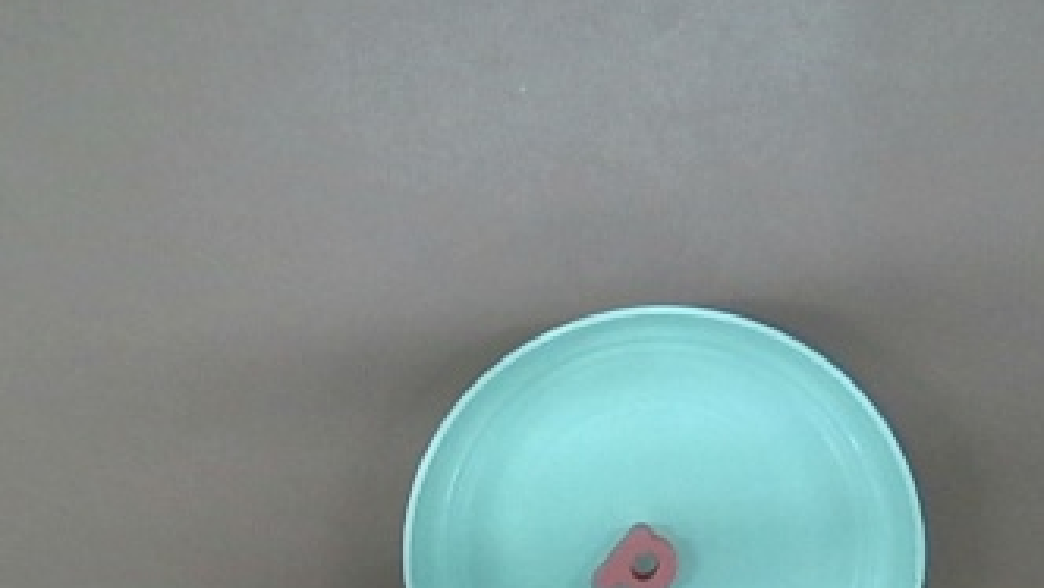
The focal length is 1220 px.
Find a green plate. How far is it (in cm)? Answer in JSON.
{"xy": [699, 426], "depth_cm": 47.3}
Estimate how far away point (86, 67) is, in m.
0.462
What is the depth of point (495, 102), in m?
0.454
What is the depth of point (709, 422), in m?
0.472
